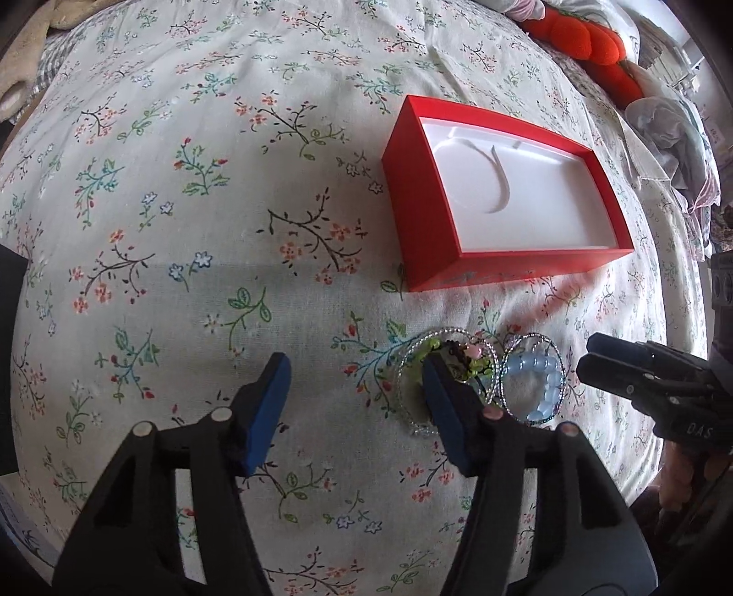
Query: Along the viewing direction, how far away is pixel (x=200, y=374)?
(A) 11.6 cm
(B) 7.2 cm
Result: (A)
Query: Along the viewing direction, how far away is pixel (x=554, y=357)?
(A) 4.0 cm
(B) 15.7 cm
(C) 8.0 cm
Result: (B)
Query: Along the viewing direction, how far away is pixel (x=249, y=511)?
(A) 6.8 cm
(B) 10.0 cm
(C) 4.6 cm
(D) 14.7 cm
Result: (B)
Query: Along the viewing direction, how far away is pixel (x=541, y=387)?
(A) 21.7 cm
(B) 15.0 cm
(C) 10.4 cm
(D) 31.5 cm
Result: (B)
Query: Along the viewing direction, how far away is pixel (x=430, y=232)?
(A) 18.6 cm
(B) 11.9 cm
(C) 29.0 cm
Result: (B)
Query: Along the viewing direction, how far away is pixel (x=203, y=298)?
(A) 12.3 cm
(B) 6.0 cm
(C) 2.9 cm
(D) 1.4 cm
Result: (A)
